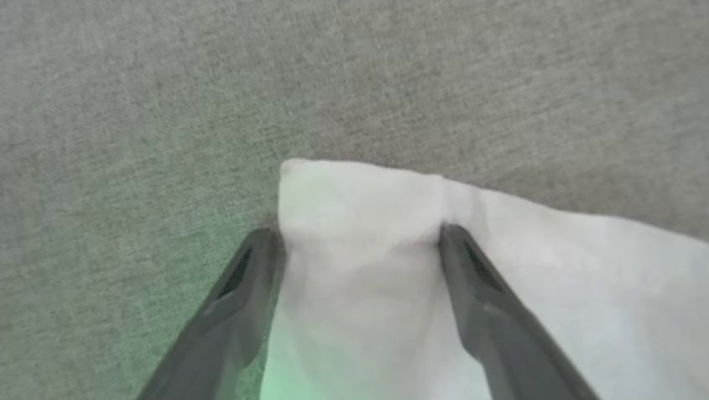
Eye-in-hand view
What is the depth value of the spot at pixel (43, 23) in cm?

The depth at the spot at pixel (43, 23) is 10.8cm.

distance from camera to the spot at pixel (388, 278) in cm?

Relative to the camera, the spot at pixel (388, 278) sits at a depth of 10.7cm.

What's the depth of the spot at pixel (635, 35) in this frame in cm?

The depth at the spot at pixel (635, 35) is 10.3cm.

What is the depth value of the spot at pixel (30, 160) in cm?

Along the camera's viewing axis, the spot at pixel (30, 160) is 11.1cm out.

